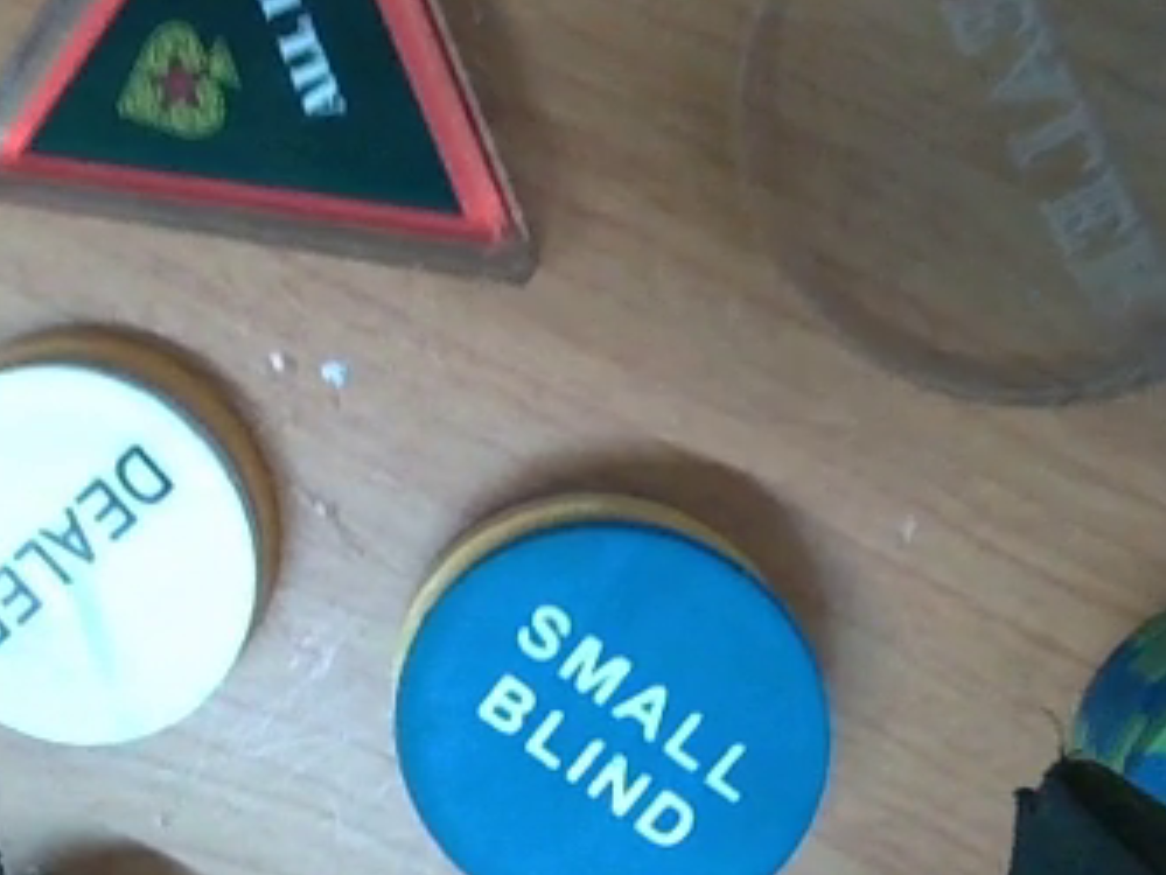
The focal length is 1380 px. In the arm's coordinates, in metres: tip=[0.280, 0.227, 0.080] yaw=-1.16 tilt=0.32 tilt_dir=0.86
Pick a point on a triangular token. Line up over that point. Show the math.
Triangular token: pixel (243, 64)
Going straight down, the gripper lands at: (575, 570)
Offset right in the picture ≈ -0.038 m
Offset up in the picture ≈ 0.055 m
Picture right, in the arm's axes = (cos(yaw), sin(yaw)) = (cos(-1.16), sin(-1.16)) = (0.399, -0.917)
Picture up, in the arm's axes = (-sin(yaw), cos(yaw)) = (0.917, 0.399)
Move = offset right × picture right + offset up × picture up = -0.038 × (0.399, -0.917) + 0.055 × (0.917, 0.399) = (0.035, 0.057) m
Goal = tip + move = (0.280, 0.227) + (0.035, 0.057) = (0.315, 0.284) m
Length of the move = √(0.035² + 0.057²) = 0.067 m
Lined up before moving (within 0.02 m)? 0.067 ≥ 0.02, so no
